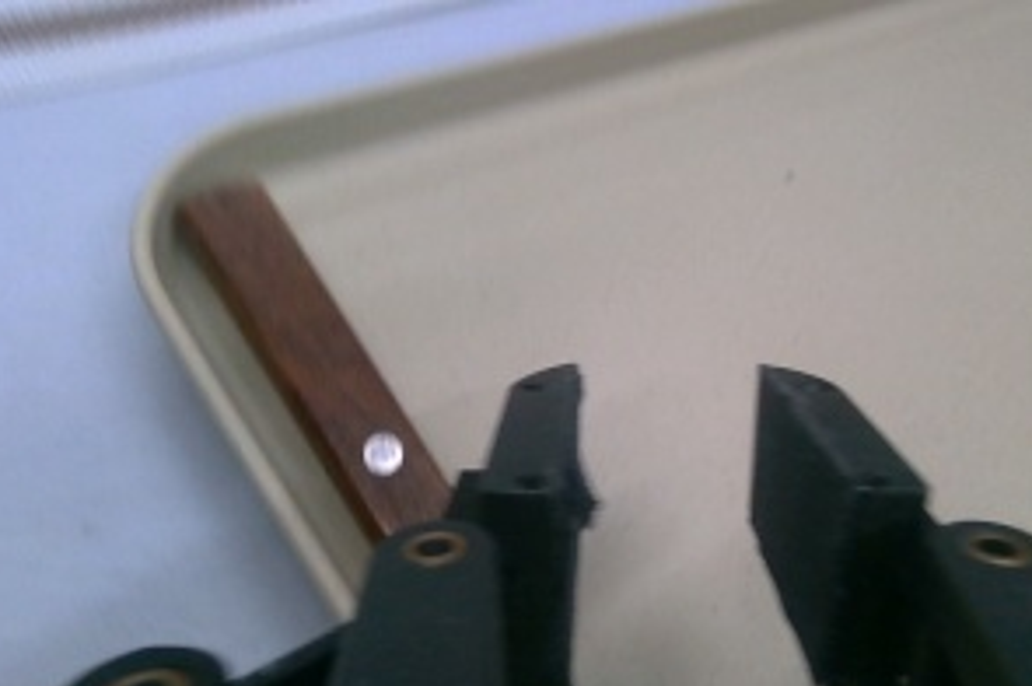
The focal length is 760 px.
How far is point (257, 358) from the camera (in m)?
0.120
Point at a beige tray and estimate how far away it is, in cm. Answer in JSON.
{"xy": [970, 204], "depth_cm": 20.6}
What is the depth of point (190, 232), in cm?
12.5
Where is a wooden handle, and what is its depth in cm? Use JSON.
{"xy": [362, 435], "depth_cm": 11.1}
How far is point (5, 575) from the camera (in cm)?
10.6
